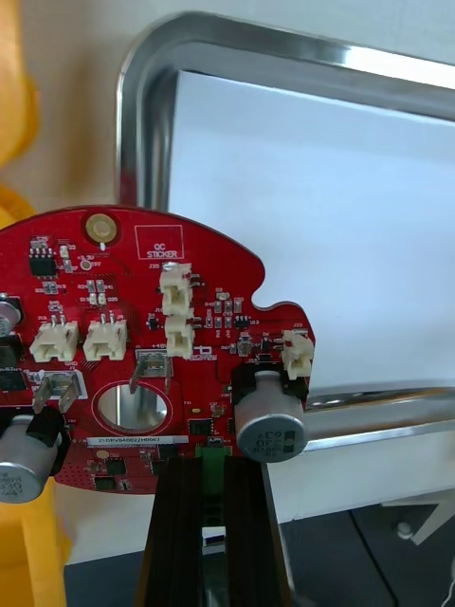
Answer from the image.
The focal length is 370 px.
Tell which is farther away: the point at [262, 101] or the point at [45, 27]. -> The point at [262, 101]
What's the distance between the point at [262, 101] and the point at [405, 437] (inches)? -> Approx. 12.7 inches
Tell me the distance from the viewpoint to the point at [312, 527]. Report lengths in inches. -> Approx. 56.6 inches
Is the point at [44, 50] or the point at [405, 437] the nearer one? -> The point at [44, 50]
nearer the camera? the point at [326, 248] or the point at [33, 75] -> The point at [33, 75]
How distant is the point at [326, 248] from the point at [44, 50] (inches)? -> Approx. 7.7 inches
